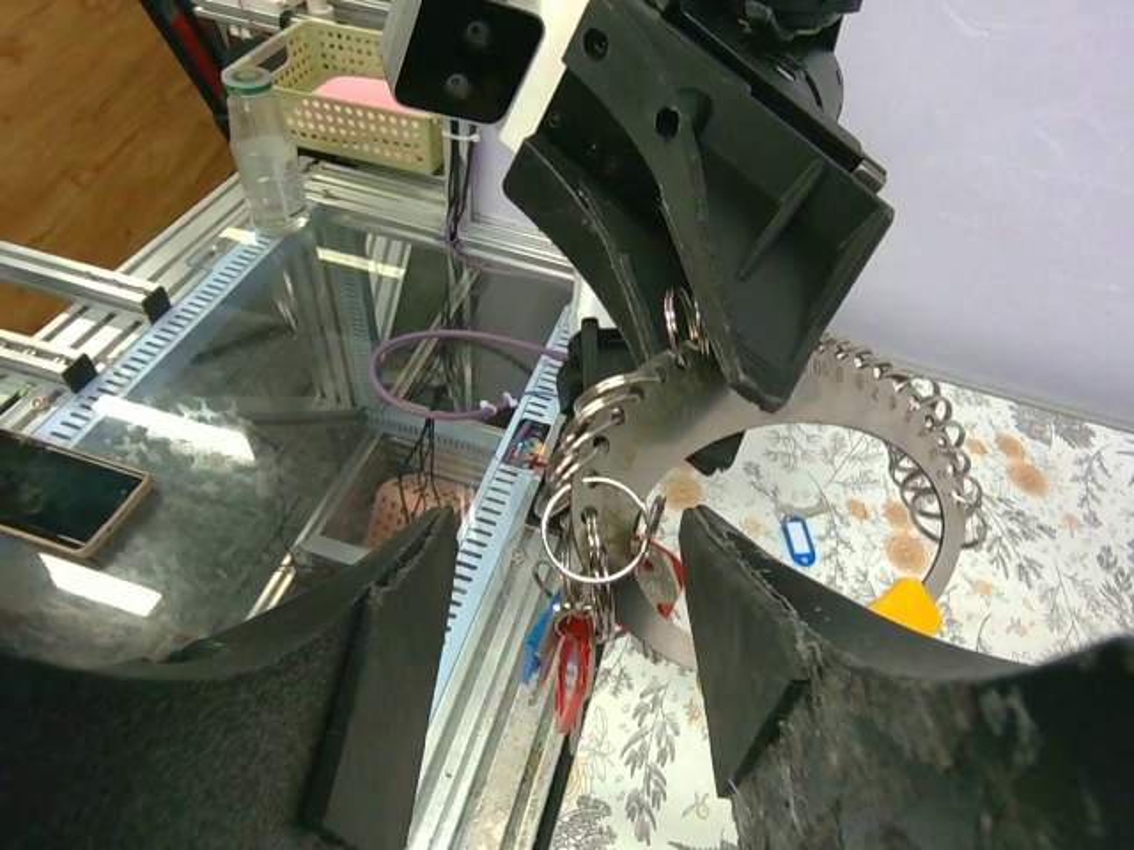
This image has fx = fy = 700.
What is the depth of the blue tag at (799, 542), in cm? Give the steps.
True span ≈ 4.7 cm
Endpoints: (791, 515), (806, 566)
Apparent span = √((806 − 791)² + (566 − 515)²) = 53 px
Distance = focal length × true span ÷ apparent span = 700 × 4.7 ÷ 53 = 62.1 cm
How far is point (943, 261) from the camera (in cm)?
72.9
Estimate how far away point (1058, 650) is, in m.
0.556
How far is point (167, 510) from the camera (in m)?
0.549
